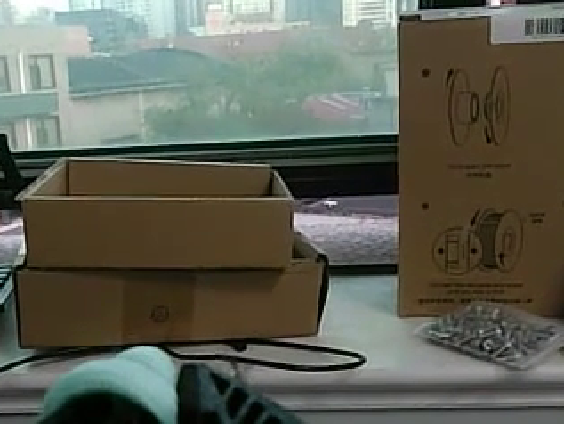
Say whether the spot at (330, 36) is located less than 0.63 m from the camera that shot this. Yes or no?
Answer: No.
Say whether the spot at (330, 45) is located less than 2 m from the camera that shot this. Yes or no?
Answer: Yes.
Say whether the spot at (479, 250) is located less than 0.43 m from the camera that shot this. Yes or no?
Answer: No.
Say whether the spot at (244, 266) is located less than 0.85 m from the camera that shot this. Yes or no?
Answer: Yes.
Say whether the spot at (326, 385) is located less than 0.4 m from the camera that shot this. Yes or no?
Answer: No.
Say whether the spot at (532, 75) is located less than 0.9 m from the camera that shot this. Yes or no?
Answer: Yes.
